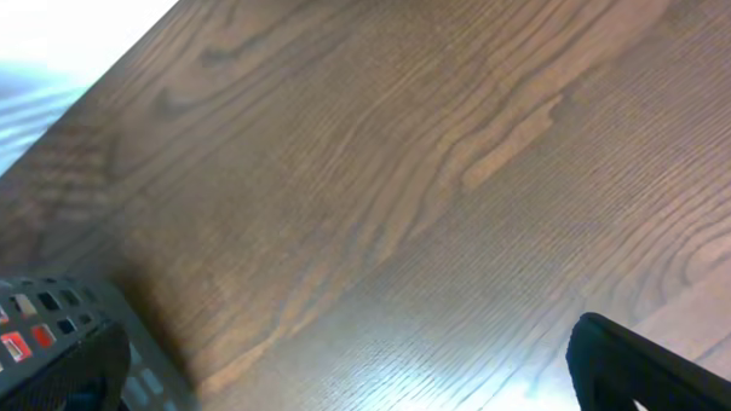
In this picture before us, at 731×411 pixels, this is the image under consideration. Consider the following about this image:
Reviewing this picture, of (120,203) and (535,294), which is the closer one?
(535,294)

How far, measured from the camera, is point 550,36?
36.2 cm

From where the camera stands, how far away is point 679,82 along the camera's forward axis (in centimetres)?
34.6

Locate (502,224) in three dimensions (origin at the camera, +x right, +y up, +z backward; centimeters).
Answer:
(12.6, -1.7, -36.5)

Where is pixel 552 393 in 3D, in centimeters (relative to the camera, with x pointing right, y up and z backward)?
(16.9, -17.0, -35.7)

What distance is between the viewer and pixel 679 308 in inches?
13.53

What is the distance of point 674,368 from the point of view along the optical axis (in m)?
0.066

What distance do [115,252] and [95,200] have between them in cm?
6.4

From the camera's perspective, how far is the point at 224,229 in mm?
404

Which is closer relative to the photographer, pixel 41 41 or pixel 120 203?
pixel 41 41

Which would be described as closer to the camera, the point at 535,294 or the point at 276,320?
the point at 535,294

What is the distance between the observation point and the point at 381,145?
1.253 feet

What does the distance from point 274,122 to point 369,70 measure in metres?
0.109

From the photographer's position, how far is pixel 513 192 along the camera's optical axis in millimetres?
364

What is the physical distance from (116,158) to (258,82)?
0.597 feet

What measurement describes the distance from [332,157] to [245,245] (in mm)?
128

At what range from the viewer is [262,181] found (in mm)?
399

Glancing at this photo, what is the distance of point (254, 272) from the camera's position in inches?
15.68

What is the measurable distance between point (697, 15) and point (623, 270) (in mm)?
229

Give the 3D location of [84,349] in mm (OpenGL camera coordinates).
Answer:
(-55, -28, -74)

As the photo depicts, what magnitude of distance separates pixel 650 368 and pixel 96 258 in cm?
49.9
